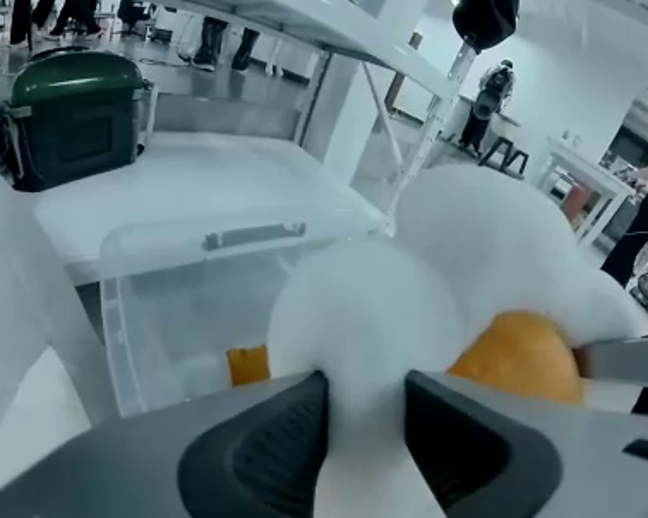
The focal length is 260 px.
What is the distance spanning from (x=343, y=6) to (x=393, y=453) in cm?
50.6

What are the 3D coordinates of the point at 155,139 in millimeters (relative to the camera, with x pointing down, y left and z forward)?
(-359, 535, 709)

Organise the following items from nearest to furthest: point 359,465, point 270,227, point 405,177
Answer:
point 359,465, point 270,227, point 405,177

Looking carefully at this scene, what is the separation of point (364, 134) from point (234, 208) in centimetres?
75.4

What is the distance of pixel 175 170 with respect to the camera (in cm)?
62.1

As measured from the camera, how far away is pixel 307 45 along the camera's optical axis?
0.800m

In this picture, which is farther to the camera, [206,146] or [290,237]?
[206,146]

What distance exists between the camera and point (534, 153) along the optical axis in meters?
2.960

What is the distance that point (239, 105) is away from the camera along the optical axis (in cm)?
86.7

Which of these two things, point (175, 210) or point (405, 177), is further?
point (405, 177)

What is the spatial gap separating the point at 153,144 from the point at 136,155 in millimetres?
142

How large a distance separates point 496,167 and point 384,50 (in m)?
1.739

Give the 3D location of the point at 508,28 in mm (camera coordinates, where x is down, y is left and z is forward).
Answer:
(-543, -408, 378)

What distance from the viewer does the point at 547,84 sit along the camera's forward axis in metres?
2.478

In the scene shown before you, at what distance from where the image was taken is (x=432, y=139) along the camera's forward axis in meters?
0.636

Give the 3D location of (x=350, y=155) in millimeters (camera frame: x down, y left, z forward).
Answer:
(-470, -112, 1115)

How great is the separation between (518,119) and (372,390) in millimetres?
4597

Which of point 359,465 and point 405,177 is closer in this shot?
point 359,465

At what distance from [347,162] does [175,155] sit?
71.7 centimetres

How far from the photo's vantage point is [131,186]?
0.520 m

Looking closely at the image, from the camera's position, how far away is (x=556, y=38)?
2.110m

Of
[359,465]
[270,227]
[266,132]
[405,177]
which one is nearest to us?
[359,465]

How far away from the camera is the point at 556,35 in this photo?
6.844 ft
